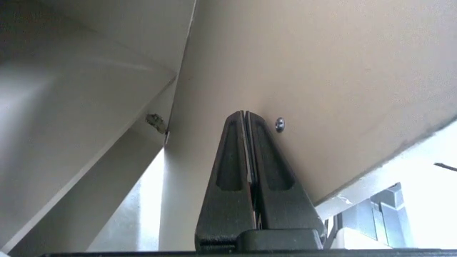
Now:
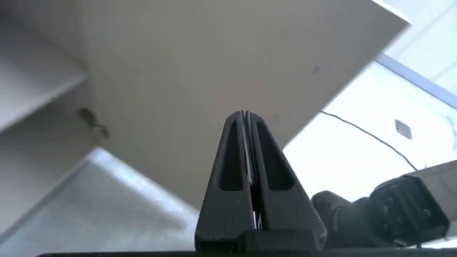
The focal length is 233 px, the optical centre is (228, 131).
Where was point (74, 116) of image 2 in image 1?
[135, 123]
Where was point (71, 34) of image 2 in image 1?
[163, 40]
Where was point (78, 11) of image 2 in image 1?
[182, 17]
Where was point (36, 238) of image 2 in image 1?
[109, 247]
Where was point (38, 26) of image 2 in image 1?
[123, 35]
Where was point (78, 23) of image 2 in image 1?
[177, 28]
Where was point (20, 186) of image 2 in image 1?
[97, 195]
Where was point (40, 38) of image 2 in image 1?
[122, 46]
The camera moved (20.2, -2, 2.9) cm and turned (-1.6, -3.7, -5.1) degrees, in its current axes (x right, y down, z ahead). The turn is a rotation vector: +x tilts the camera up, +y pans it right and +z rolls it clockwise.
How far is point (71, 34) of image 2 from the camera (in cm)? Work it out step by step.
Same point in image 1: (163, 40)
Lens distortion: small
With the camera's turn undone = (163, 40) rotated by (1.6, 3.7, 5.1) degrees = (187, 29)
Parallax in x = 187 − 71 = 116 px
Pixels from centre = 187 − 228 = -41 px
Depth = (focal length × move right − pixels from centre × move ahead) ÷ parallax = (233 × 20.2 − (-41) × 2.9) ÷ 116 = (4706.6 − (-118.9)) ÷ 116 = 4825.5 ÷ 116 = 41.6 cm
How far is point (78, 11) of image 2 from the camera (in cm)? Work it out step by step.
Same point in image 1: (182, 17)
Lens distortion: small
With the camera's turn undone = (182, 17) rotated by (1.6, 3.7, 5.1) degrees = (208, 7)
Parallax in x = 208 − 78 = 130 px
Pixels from centre = 208 − 228 = -20 px
Depth = (focal length × move right − pixels from centre × move ahead) ÷ parallax = (233 × 20.2 − (-20) × 2.9) ÷ 130 = (4706.6 − (-58)) ÷ 130 = 4764.6 ÷ 130 = 36.7 cm
